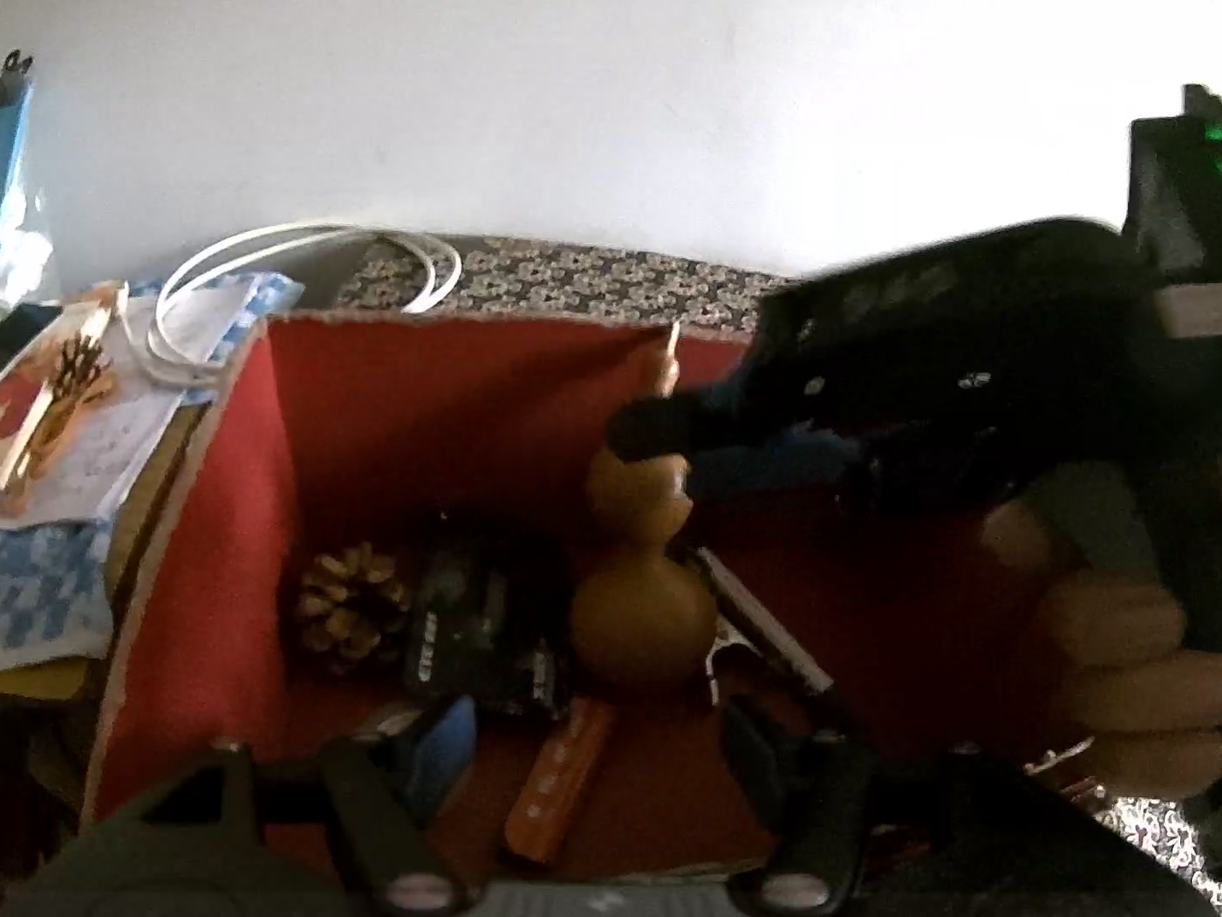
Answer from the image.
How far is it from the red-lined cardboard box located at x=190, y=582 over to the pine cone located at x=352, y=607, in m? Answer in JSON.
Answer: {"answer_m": 0.092}
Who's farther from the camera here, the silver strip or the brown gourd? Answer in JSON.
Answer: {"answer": "silver strip"}
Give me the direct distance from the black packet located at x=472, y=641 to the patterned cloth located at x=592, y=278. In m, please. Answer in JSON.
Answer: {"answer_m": 0.389}
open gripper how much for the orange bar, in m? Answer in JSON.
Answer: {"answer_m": 0.020}
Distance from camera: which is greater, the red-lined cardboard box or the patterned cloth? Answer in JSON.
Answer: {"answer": "patterned cloth"}
